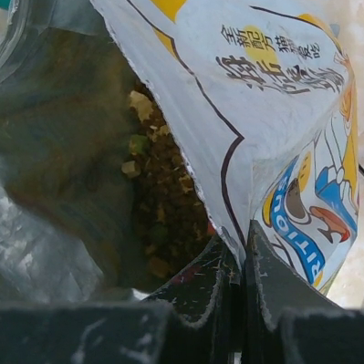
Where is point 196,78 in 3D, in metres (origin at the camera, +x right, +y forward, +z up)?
(0.005, 0.130, 0.034)

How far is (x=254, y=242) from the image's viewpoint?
0.366 ft

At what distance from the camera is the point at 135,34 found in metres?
0.121

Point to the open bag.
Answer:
[275,78]

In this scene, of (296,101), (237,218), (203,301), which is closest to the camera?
(203,301)

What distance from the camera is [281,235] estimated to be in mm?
155

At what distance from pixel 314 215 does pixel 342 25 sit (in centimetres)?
28.8

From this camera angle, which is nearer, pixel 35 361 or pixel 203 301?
pixel 35 361

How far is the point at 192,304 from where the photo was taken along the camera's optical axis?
7.4cm

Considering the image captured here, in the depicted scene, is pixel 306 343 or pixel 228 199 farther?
pixel 228 199

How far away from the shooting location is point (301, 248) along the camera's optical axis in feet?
0.539

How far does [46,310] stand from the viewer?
0.116 feet

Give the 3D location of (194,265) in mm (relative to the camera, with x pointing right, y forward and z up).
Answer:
(4, 98, -21)

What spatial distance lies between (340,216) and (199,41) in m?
0.116

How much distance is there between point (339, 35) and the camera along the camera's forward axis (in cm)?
38.2

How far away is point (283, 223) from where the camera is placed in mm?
158

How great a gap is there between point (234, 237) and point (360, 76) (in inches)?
13.48

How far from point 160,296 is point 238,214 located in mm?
43
